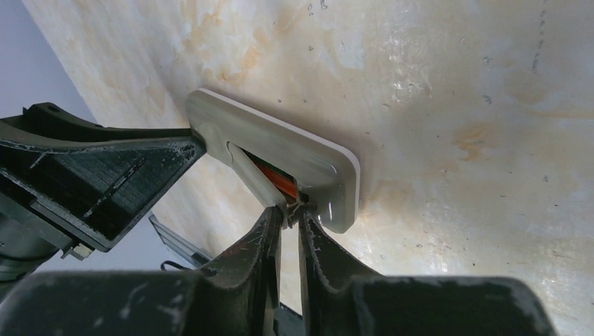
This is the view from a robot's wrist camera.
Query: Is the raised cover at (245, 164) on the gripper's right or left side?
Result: left
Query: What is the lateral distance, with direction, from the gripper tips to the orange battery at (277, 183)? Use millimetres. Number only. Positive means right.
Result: -7
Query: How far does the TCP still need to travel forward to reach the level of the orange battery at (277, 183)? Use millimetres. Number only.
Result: 18
